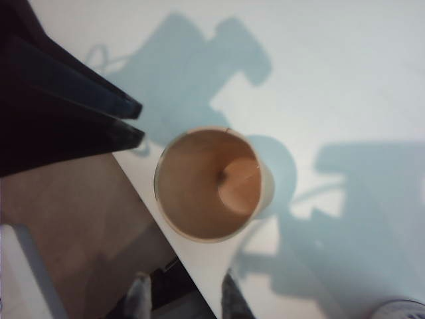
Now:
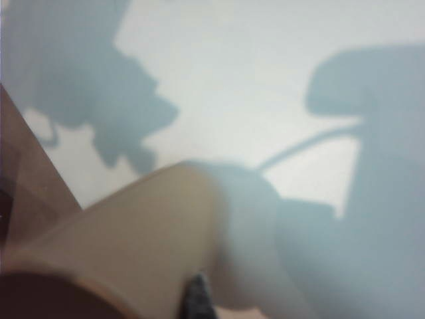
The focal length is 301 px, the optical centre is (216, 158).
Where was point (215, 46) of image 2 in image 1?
[245, 102]
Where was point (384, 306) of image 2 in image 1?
[329, 244]
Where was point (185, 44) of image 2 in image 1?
[227, 99]
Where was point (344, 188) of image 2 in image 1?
[311, 181]
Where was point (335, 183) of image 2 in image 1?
[306, 178]
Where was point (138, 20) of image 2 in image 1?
[198, 81]
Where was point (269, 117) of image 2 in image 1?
[273, 142]
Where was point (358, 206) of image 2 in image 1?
[317, 191]
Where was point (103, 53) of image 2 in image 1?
[171, 97]
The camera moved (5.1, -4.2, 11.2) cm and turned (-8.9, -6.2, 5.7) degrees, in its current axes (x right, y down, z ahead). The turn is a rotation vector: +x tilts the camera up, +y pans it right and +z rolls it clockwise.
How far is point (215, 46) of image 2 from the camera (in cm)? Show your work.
Match in image 1: (245, 102)
Lens distortion: small
With the camera's turn undone = (245, 102) rotated by (8.9, 6.2, -5.7) degrees = (272, 46)
Shift in x = 272 − 215 = 57 px
Pixels from centre = 272 − 216 = 56 px
Depth = (focal length × move right − pixels from centre × move ahead) ÷ shift = (301 × 5.1 − 56 × 11.2) ÷ 57 = (1535.1 − 627.2) ÷ 57 = 907.9 ÷ 57 = 15.9 cm
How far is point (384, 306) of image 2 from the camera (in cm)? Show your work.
Match in image 1: (329, 244)
Lens distortion: small
With the camera's turn undone = (329, 244) rotated by (8.9, 6.2, -5.7) degrees = (370, 185)
Shift in y = 185 − 306 = -121 px
Pixels from centre = 185 − 158 = 27 px
Depth = (focal length × move down − pixels from centre × move ahead) ÷ shift = (301 × (-4.2) − 27 × 11.2) ÷ (-121) = (-1264.2 − 302.4) ÷ (-121) = -1566.6 ÷ (-121) = 12.9 cm
